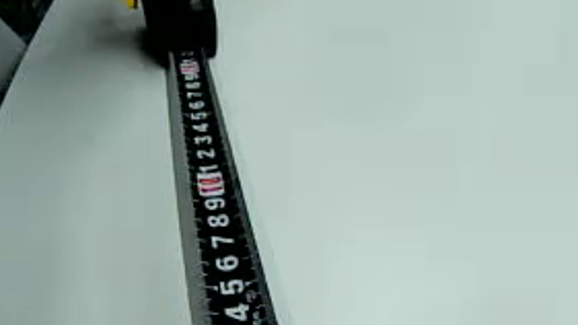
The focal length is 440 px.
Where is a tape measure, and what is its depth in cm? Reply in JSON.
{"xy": [225, 270], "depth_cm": 15.4}
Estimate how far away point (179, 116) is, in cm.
21.8
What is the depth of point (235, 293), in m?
0.147
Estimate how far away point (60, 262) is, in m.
0.174
